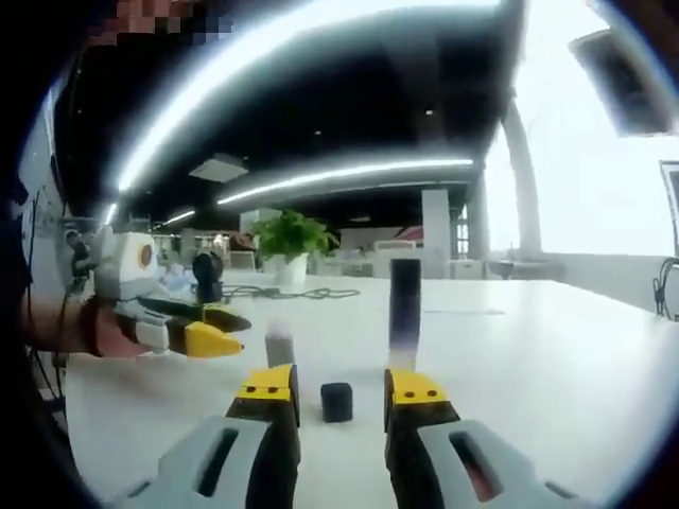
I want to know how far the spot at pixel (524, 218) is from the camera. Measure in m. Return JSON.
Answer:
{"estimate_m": 1.971}
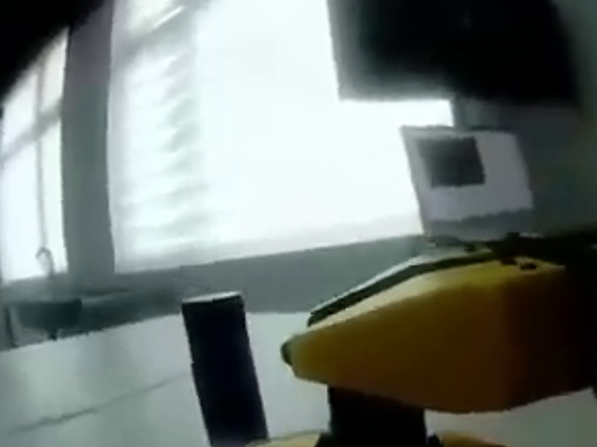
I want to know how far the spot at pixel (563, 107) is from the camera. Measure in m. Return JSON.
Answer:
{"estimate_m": 0.986}
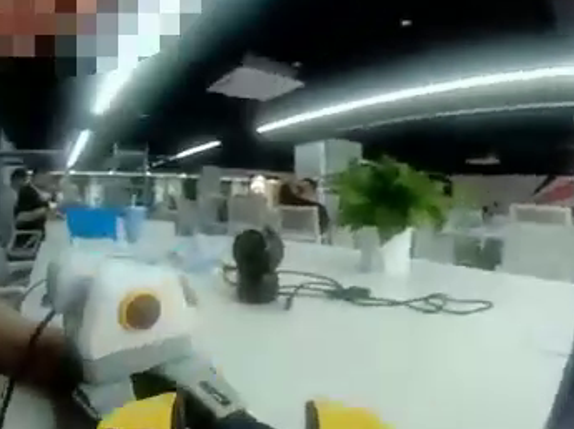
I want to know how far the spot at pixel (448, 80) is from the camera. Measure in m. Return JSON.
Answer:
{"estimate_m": 3.535}
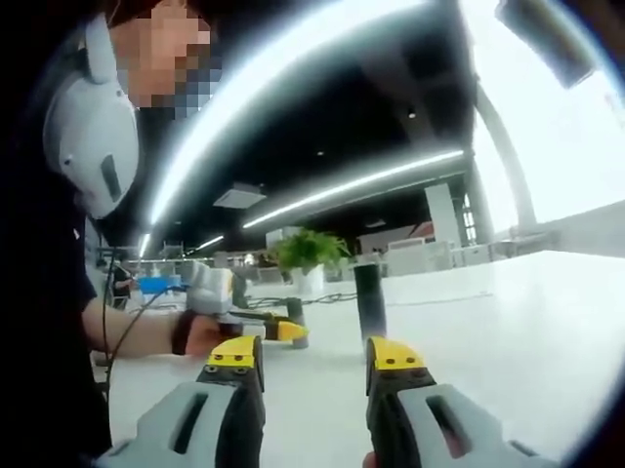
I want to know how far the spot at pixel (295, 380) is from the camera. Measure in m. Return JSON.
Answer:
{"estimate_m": 0.199}
